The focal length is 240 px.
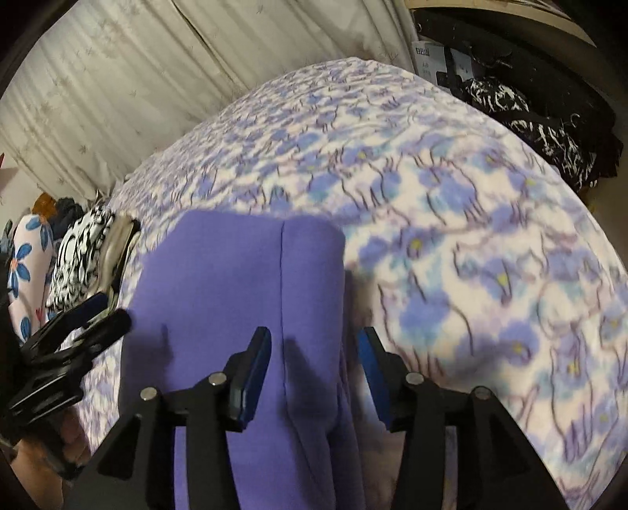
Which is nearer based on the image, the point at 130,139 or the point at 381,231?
the point at 381,231

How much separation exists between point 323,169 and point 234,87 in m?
1.00

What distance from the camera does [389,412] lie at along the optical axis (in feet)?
0.22

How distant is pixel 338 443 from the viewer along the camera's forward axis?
0.13 meters

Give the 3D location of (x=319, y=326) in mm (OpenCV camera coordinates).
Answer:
(3, 34, 140)

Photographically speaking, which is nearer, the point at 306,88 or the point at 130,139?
the point at 306,88

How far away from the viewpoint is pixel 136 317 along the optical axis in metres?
0.17

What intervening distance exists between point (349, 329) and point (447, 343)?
8.6cm

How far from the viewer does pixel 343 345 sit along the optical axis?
0.659 feet

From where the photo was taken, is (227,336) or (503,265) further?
(503,265)

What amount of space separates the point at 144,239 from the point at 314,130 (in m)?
0.46

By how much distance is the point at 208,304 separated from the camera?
0.535 ft

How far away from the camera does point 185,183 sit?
0.52 meters

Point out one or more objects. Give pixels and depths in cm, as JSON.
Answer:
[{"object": "floral bedspread", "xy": [451, 235], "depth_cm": 21.3}, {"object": "bed", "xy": [451, 204], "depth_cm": 22.8}, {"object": "folded purple garment", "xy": [235, 283], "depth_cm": 16.4}]

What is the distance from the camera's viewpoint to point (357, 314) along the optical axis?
0.21 metres

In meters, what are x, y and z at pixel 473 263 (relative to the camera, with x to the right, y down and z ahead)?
(0.148, -0.006, 0.190)

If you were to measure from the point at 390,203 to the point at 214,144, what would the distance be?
22.44 inches

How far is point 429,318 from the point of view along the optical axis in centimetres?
18.2
